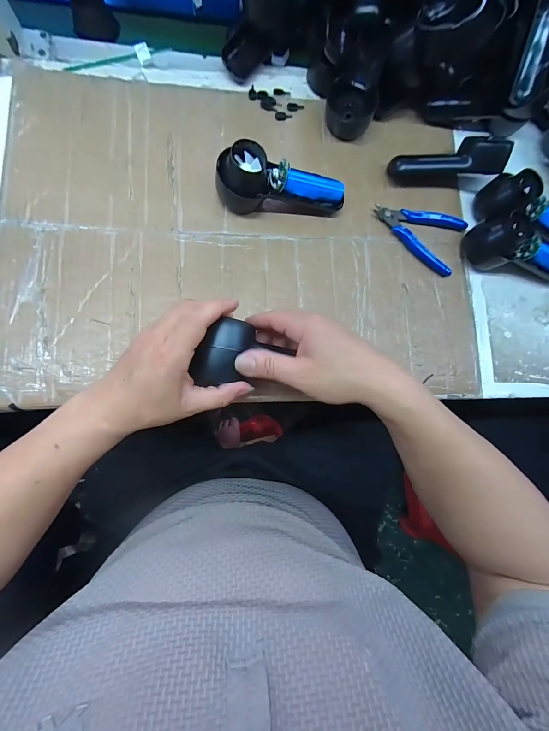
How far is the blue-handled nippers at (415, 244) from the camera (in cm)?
37.5
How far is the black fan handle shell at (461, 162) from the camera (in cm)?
37.4
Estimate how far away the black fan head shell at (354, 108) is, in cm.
36.7
